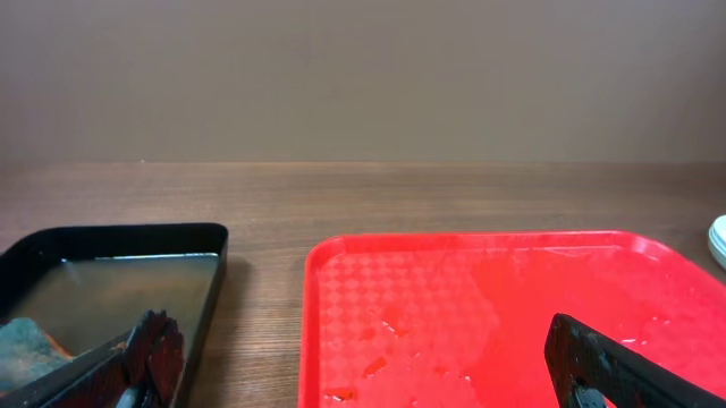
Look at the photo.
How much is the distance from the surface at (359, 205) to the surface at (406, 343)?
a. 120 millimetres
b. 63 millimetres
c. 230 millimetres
c
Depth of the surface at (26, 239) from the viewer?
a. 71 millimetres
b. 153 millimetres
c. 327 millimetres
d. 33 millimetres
c
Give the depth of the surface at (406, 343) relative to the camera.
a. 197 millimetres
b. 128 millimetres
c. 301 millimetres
c
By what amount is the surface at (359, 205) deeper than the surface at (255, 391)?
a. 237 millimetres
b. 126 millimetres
a
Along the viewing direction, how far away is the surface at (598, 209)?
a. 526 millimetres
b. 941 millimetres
a
